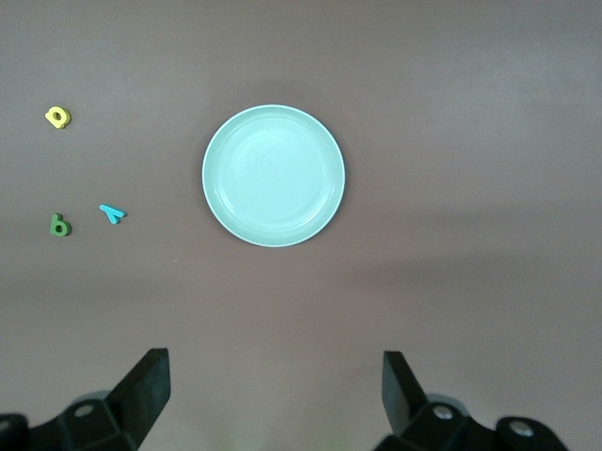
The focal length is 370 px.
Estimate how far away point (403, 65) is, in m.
0.500
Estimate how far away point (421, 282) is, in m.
0.573
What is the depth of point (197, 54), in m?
0.491
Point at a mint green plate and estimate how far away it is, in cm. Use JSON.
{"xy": [273, 163], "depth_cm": 52.4}
